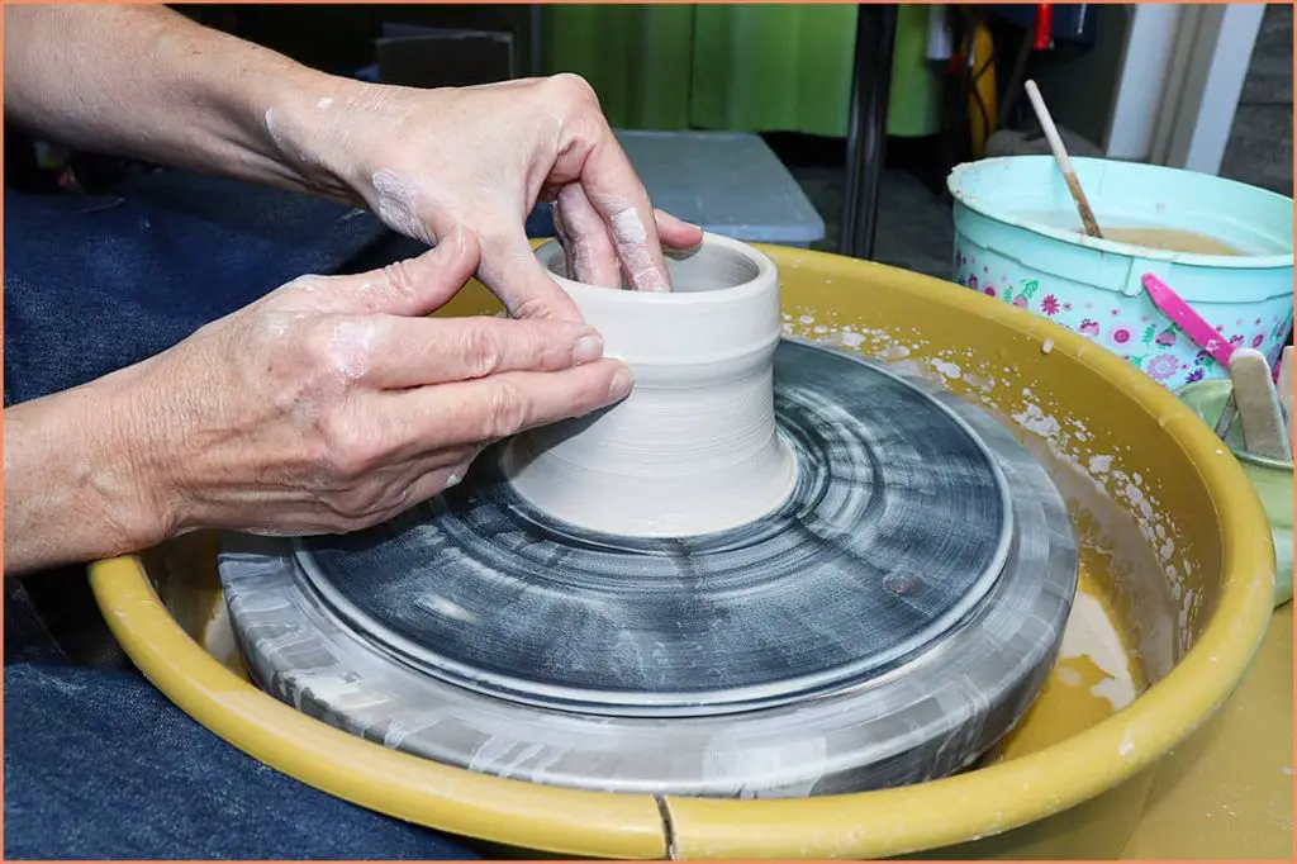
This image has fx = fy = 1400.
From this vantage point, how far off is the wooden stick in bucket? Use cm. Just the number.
85.2
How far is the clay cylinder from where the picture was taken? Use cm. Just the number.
57.5
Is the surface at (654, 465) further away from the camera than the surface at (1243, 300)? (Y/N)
N
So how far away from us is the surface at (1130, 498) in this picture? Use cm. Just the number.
68.3
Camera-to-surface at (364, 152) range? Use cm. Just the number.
59.8
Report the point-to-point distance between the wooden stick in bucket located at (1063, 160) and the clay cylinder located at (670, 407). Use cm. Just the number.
40.0
